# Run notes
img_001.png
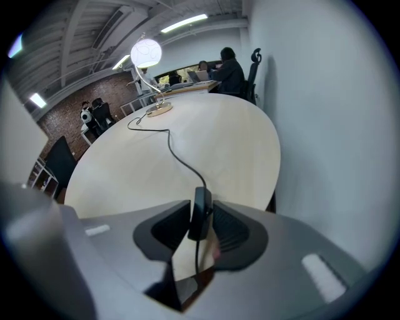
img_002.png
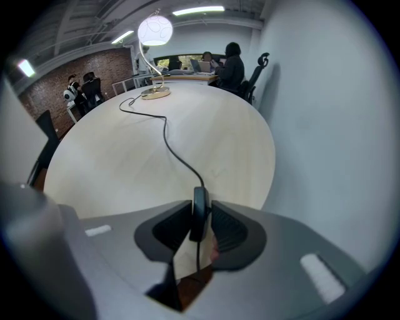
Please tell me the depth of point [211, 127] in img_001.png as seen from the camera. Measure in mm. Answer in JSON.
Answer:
{"value_mm": 250}
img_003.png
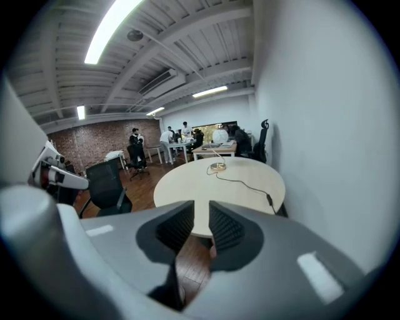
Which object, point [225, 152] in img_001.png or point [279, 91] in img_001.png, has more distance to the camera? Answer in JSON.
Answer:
{"value": "point [279, 91] in img_001.png"}
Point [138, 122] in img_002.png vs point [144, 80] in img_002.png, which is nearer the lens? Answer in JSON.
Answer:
{"value": "point [138, 122] in img_002.png"}
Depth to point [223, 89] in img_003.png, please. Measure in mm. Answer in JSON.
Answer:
{"value_mm": 3174}
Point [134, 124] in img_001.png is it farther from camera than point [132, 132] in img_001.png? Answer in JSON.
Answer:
{"value": true}
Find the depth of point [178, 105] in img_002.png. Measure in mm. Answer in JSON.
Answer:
{"value_mm": 313}
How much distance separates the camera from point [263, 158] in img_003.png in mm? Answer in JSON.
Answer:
{"value_mm": 1527}
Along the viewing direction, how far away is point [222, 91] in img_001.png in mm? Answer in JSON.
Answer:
{"value_mm": 1034}
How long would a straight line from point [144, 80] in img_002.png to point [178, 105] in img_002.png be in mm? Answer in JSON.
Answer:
{"value_mm": 4140}
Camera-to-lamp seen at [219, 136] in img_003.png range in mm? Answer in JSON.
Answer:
{"value_mm": 722}
